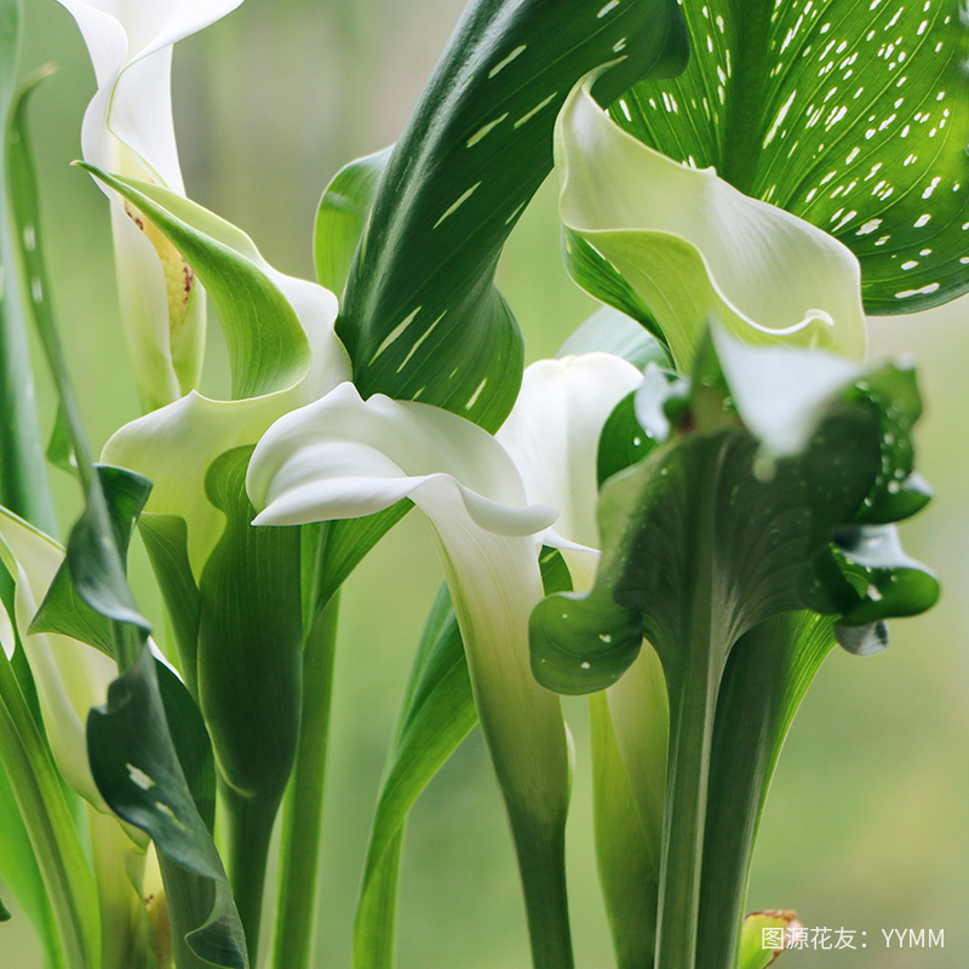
State how much farther from the camera the green stem at <246, 855> is than the surface at <781, 294>. In millimeters, please. Roughly is fine. Tell me briefly.
Around 42 mm, I think.
What's the distance to the green spathe at <701, 245> from the camera position (millimeters)? Roughly is fine. Tell me briefly.
Somewhere near 275 mm.
Depth of the flower trumpet shape at <475, 552> from the viewer (millimeters)? Roughly is fine. Tell me briefly.
Roughly 286 mm.
So how far is the green calla lily flower at <236, 416> from the green stem at <246, 855> (millimeters)? Roughly is fine. Answer in a sentence.
They're about 106 mm apart.
